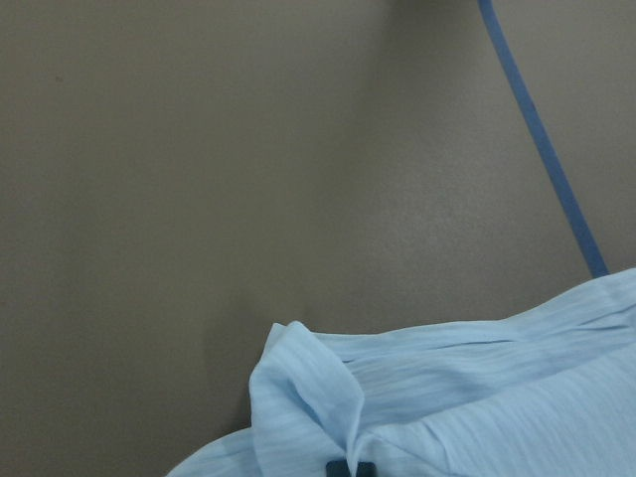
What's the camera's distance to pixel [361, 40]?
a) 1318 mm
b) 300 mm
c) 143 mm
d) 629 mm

b

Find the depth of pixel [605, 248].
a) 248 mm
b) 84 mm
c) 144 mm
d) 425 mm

a

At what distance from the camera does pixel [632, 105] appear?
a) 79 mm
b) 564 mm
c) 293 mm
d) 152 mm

c

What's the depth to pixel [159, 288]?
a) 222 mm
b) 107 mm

a

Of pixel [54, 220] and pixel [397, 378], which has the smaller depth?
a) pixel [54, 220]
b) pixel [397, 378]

b

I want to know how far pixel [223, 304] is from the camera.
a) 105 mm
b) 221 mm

b

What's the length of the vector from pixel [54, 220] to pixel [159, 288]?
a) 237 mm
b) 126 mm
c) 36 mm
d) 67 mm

d

